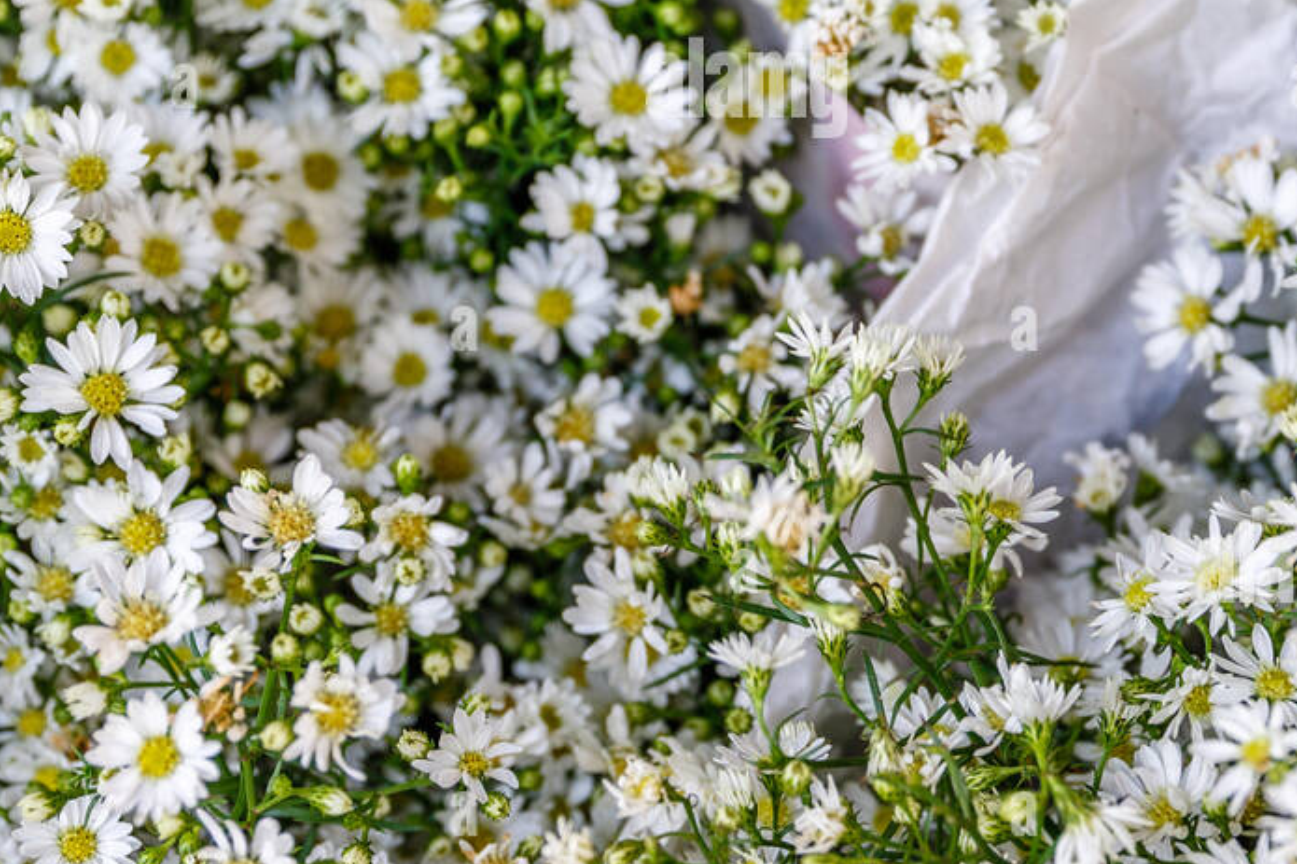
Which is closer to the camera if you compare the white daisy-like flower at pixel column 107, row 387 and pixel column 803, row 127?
white daisy-like flower at pixel column 107, row 387
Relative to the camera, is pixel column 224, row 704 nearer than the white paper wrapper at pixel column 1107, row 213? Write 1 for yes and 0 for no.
1
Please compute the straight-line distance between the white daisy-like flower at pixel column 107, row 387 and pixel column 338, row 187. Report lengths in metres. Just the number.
0.053
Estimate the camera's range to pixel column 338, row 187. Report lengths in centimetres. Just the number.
34.6
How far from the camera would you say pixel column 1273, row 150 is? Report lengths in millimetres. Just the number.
336
